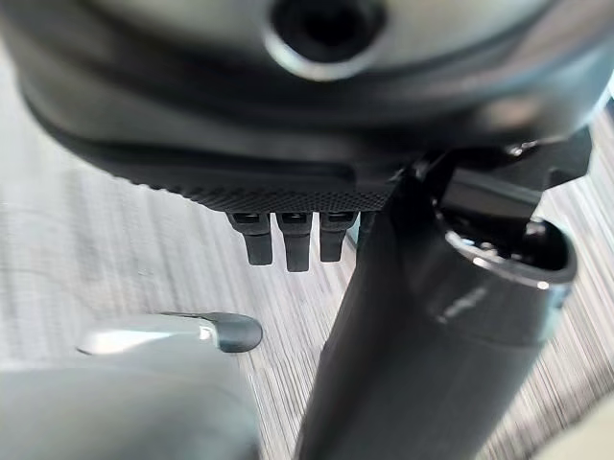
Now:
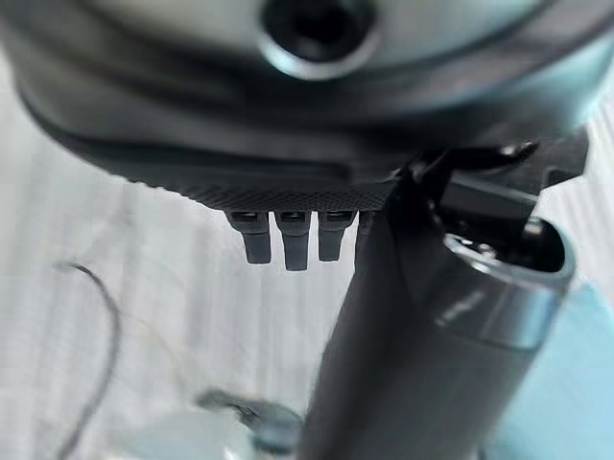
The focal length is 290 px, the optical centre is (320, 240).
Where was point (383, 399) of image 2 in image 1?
on the gripper
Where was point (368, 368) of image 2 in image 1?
on the gripper
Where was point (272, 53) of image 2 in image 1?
moved
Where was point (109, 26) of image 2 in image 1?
on the gripper
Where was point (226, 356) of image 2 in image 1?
[156, 266]
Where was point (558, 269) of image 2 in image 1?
on the gripper
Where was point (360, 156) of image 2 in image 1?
on the gripper
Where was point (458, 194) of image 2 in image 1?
on the gripper
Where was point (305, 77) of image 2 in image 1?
moved
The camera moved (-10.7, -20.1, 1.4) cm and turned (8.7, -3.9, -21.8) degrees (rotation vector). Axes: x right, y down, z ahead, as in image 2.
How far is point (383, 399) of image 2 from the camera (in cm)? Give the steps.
In image 1: it moves with the camera, so can't triangulate
Depth: about 7.0 cm
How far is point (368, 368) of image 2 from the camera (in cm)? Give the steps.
In image 1: it moves with the camera, so can't triangulate
Depth: about 7.1 cm
